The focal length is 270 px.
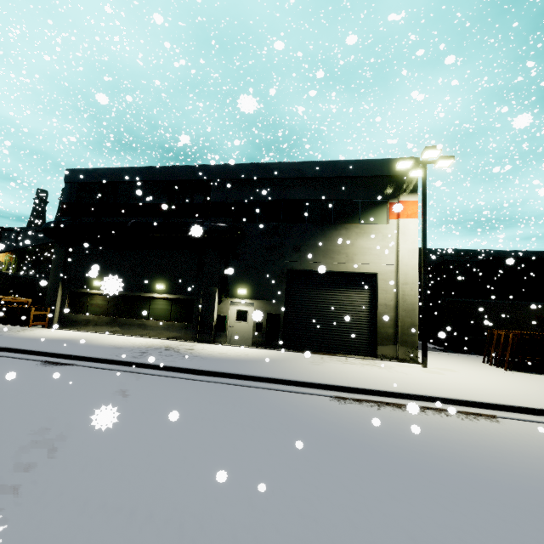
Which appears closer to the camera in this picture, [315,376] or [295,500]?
[295,500]

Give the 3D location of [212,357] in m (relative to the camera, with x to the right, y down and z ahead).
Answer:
(-2.51, 3.58, 11.41)

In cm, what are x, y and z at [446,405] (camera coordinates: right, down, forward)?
(497, 381, 774)

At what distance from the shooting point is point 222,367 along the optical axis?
973 cm

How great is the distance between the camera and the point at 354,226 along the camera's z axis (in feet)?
50.4

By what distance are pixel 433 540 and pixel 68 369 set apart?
10651 mm

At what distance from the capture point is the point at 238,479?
400 cm

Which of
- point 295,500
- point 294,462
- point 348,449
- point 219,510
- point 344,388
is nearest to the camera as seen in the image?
point 219,510

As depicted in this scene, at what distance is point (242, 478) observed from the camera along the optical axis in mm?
4047

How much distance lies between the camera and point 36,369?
8984 mm

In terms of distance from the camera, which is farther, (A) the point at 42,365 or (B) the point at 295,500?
(A) the point at 42,365

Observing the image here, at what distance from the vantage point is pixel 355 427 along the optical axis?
610 cm

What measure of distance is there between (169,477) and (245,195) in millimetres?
14925

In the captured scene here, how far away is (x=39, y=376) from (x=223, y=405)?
591 centimetres

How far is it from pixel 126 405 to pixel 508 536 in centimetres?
711

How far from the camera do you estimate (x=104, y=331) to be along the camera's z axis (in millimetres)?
17266

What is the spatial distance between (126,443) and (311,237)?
1294 cm

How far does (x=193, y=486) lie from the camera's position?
150 inches

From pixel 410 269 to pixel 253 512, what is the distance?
13.6 m

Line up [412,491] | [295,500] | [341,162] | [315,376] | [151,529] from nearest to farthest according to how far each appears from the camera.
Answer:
[151,529]
[295,500]
[412,491]
[315,376]
[341,162]

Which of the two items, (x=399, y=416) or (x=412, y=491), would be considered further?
(x=399, y=416)

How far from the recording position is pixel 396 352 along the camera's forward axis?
14133 millimetres

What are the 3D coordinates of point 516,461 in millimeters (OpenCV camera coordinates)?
(4559, 3528, 5074)
